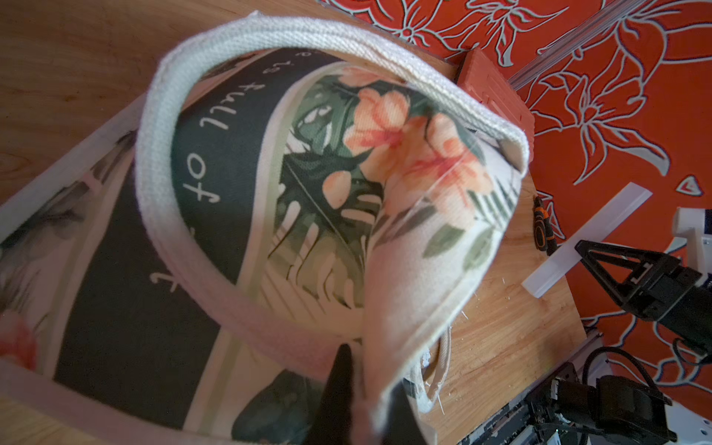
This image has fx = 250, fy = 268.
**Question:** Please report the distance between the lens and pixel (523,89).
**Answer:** about 0.824 m

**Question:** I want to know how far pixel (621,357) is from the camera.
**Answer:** about 0.637 m

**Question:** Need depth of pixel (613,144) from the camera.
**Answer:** about 0.645 m

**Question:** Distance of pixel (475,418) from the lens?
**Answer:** about 0.382 m

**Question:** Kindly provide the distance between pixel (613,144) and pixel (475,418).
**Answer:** about 0.718 m

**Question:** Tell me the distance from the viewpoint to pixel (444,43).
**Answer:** about 0.645 m

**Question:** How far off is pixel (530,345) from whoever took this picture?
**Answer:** about 0.505 m

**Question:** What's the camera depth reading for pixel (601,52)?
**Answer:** about 0.654 m

